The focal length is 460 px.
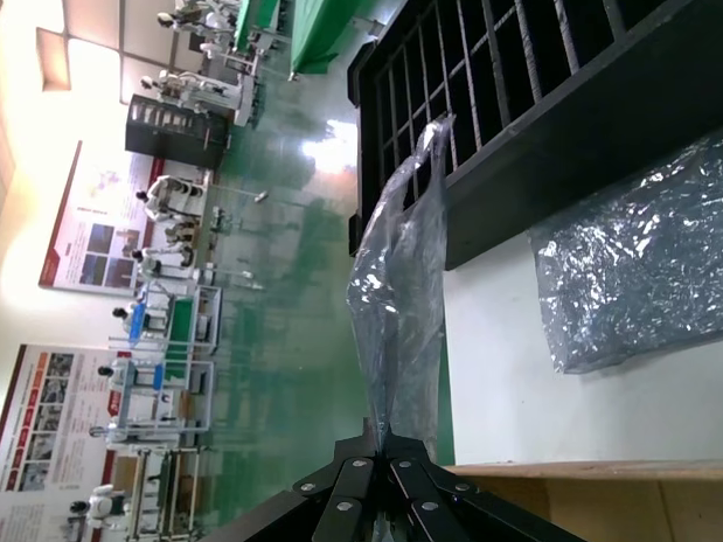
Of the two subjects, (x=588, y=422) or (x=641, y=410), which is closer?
(x=641, y=410)

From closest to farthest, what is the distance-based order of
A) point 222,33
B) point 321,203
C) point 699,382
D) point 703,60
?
point 703,60
point 699,382
point 321,203
point 222,33

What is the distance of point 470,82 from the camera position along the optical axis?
1.608 ft

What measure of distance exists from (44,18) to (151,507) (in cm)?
686.4

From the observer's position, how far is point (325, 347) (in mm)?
3228

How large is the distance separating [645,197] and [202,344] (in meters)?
6.506

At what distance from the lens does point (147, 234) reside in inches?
300.79

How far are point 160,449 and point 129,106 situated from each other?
5.250 metres

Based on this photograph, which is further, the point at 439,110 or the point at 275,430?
the point at 275,430

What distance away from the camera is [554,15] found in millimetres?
434

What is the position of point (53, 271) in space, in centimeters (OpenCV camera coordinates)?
(-467.2, 0.8, 685.3)

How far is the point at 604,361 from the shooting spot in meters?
0.413

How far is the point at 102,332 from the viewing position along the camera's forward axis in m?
6.917

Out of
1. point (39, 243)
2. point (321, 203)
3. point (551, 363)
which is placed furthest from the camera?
point (39, 243)

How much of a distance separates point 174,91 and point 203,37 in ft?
2.865

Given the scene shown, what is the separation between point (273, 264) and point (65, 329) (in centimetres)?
414.2

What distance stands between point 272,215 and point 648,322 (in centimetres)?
485.2

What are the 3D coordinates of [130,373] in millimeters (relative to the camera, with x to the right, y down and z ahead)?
(-3106, 1372, 6116)

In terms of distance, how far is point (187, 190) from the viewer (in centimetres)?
456.5

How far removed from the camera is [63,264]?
22.771 feet

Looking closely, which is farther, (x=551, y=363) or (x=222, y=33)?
(x=222, y=33)

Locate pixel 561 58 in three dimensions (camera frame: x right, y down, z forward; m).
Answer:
(0.185, -0.197, 0.420)

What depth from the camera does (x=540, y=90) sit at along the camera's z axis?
1.311 ft
